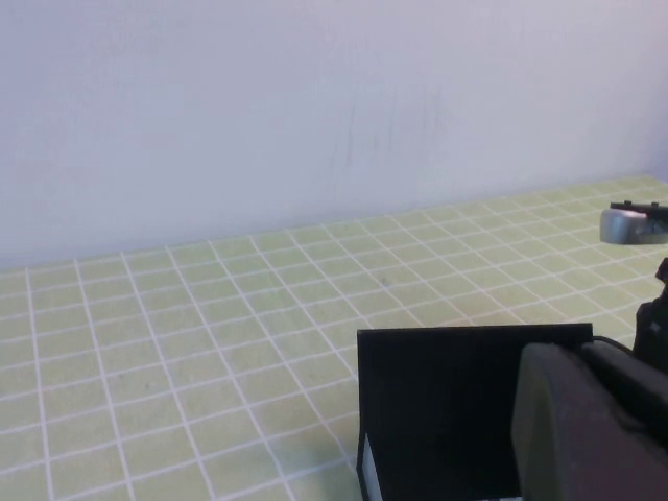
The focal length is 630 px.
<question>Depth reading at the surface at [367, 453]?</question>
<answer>about 42.0 centimeters</answer>
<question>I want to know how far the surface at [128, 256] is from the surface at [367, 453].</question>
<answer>about 42.7 centimeters</answer>
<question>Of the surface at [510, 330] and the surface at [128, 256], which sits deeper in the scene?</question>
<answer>the surface at [128, 256]</answer>
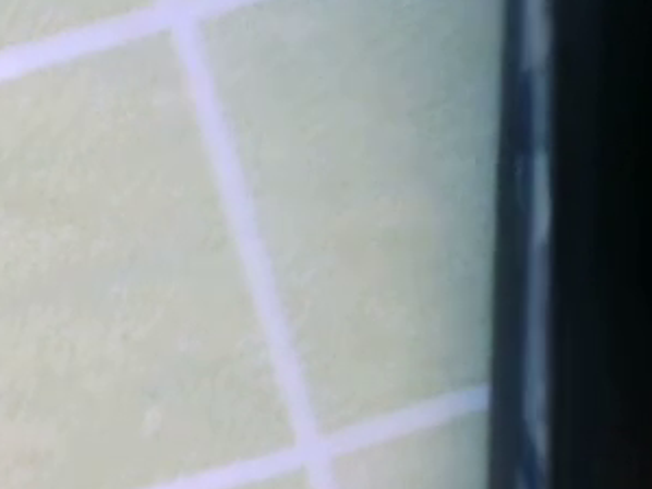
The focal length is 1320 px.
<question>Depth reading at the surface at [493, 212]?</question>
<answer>about 14.2 centimeters</answer>
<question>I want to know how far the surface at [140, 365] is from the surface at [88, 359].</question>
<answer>about 0.6 centimeters</answer>
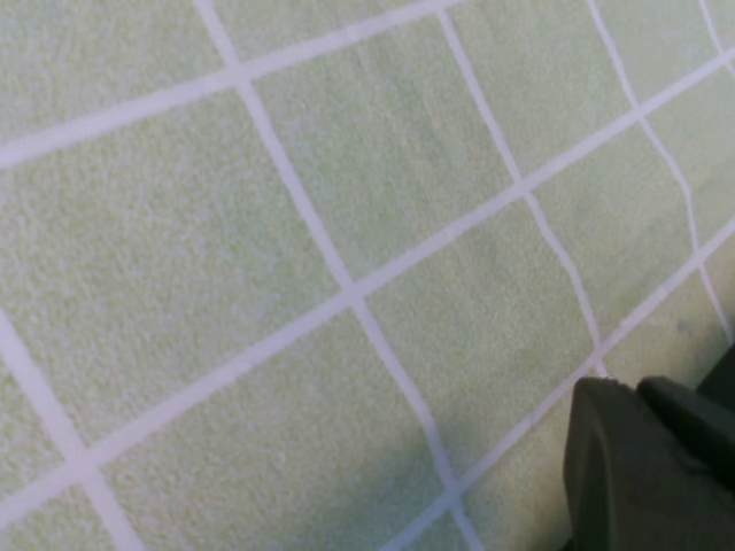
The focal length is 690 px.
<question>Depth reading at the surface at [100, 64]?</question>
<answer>about 9.7 centimeters</answer>
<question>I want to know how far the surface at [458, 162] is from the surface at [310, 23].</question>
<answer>about 3.7 centimeters</answer>
